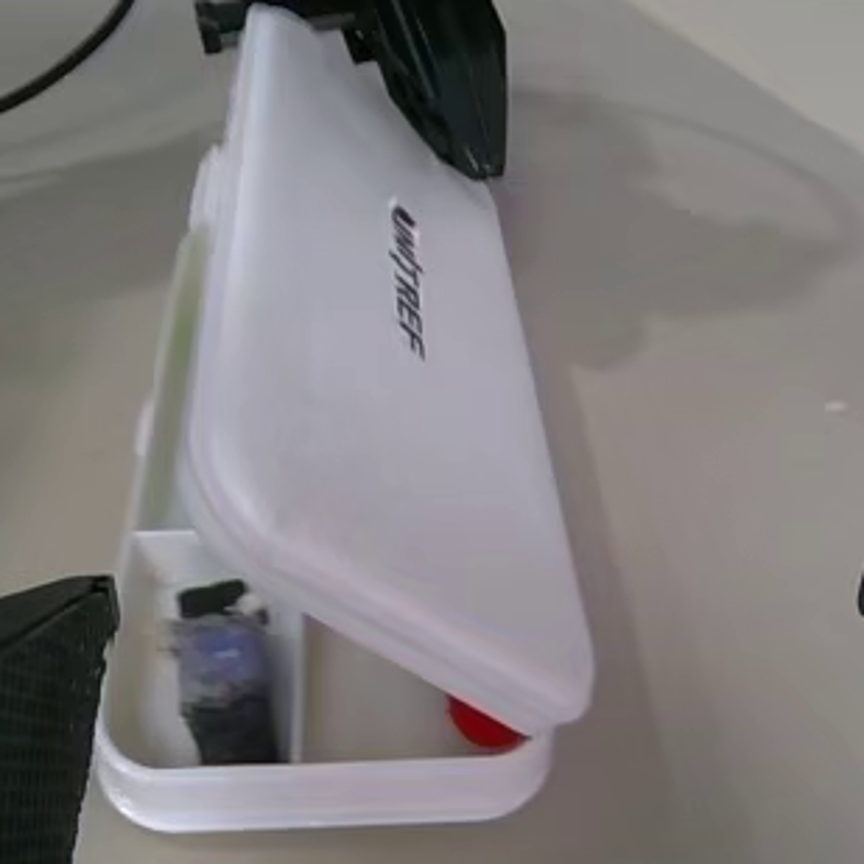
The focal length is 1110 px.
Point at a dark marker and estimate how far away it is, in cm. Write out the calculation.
Location: (219, 680)
Edge pixels: (213, 585), (237, 765)
Span in pixels = √((237 − 213)² + (765 − 585)²) = 182 px
Real span ≈ 3.6 cm
Depth = focal length × real span ÷ span in pixels = 1110 × 3.6 ÷ 182 = 22.0 cm
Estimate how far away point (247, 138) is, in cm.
22.9
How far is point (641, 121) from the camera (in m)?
0.43
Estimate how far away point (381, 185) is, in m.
0.26
